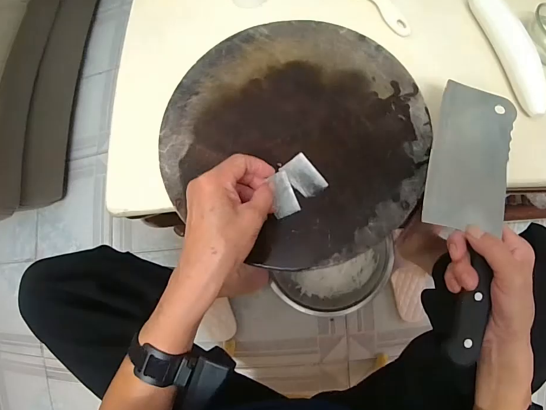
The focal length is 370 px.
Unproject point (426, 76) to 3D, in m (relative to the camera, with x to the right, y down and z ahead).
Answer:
(0.199, -0.174, 0.430)

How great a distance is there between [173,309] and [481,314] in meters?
0.262

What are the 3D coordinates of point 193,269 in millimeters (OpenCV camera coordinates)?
(-67, 54, 298)

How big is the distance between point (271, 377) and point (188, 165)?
635 millimetres

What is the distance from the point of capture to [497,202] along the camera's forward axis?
0.953ft

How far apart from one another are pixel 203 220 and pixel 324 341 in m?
0.637

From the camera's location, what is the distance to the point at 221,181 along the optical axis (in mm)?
307

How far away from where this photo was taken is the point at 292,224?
378 mm

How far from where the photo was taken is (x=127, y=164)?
46.3 cm

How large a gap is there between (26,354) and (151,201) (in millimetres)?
970

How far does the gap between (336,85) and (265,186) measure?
157 mm

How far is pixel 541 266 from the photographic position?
0.359 m

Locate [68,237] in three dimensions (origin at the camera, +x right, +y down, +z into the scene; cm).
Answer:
(-62.2, 8.7, 97.9)

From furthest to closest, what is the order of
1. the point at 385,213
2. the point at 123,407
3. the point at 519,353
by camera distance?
the point at 385,213, the point at 123,407, the point at 519,353

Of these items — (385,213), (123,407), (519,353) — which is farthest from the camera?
(385,213)

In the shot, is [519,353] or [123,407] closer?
[519,353]

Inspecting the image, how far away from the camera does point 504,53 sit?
39.9 centimetres

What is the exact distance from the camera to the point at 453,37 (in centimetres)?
43.7

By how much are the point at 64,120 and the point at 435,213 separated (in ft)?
3.477

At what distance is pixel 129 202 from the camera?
1.478 ft

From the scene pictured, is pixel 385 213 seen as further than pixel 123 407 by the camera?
Yes

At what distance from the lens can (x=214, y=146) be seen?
40.5 cm
